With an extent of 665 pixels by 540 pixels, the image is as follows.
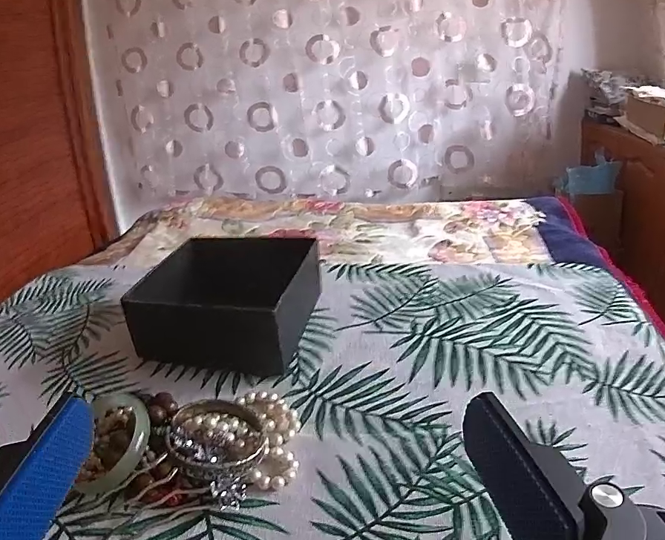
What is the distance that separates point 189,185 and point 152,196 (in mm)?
235

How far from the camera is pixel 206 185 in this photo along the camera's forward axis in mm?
2283

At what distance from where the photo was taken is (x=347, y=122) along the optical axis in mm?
2106

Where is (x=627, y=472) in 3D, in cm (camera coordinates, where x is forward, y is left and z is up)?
(20.7, -17.6, -11.6)

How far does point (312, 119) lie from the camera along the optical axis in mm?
2108

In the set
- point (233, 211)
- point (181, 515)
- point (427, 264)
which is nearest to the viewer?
point (181, 515)

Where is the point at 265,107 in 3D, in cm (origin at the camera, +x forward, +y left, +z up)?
(209.9, 31.2, 78.5)

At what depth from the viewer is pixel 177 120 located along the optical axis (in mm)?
2151

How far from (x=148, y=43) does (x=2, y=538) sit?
2426 mm

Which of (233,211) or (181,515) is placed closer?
(181,515)

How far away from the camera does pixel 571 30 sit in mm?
1781

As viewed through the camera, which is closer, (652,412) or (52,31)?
(652,412)

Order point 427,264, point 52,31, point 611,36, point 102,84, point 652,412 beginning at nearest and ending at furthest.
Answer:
point 652,412, point 427,264, point 52,31, point 611,36, point 102,84

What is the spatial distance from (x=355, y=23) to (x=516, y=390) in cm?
202.2

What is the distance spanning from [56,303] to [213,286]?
19.3 centimetres

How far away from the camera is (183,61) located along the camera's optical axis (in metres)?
2.02

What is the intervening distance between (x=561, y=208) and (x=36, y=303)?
1.48 metres

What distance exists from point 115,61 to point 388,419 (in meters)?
2.40

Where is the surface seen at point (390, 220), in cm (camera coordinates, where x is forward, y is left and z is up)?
(141.0, -18.0, 15.2)

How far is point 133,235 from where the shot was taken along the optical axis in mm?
1361

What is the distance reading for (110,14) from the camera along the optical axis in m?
1.91

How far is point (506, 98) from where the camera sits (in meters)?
1.96

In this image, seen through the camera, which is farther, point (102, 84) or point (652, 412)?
point (102, 84)
